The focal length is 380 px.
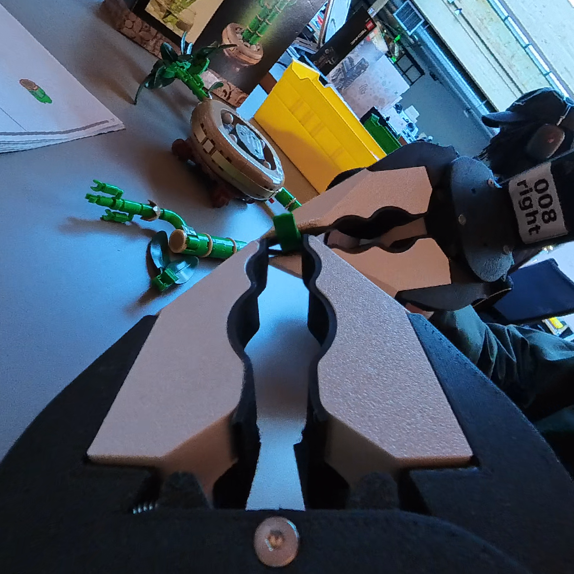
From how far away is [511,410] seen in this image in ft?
0.237

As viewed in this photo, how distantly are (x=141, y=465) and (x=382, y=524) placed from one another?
0.039 meters

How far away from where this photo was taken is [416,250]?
189mm

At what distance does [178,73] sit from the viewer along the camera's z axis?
36.0 cm

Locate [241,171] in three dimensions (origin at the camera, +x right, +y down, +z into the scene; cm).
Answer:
(-3.7, -9.6, 31.2)

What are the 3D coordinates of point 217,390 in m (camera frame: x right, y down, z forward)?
(-0.014, 0.020, 0.077)

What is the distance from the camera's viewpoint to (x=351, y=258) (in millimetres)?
166

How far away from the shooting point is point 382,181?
184mm

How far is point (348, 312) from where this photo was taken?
3.78 inches

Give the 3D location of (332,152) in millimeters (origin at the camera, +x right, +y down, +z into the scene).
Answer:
(70, -207, 578)

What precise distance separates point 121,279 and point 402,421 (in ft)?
0.606

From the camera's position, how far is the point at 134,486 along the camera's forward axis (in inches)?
2.41

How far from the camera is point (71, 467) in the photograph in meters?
0.064

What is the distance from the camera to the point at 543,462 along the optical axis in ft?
0.209
